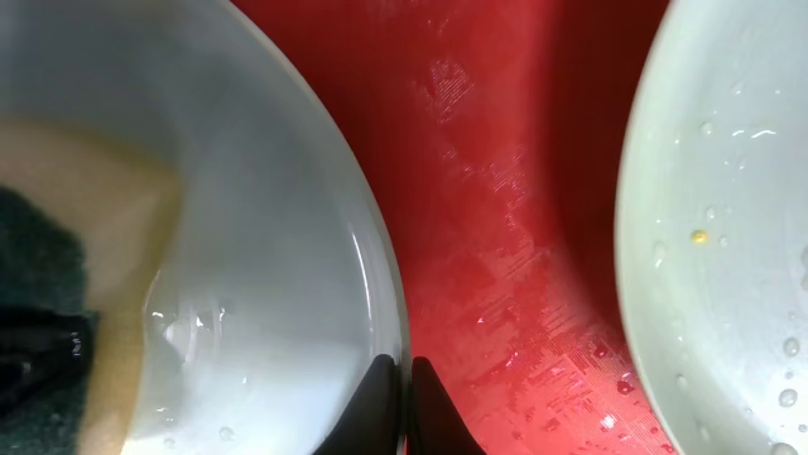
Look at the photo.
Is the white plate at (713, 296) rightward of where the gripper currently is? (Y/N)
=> Y
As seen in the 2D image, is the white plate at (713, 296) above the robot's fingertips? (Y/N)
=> Y
